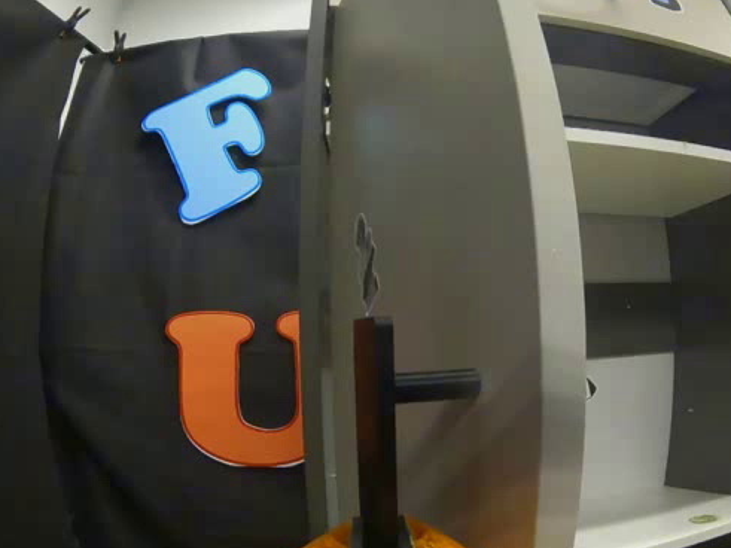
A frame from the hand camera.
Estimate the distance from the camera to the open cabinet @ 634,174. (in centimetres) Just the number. 43.7
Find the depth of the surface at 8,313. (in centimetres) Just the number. 55.5
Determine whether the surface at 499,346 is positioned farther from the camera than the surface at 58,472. no
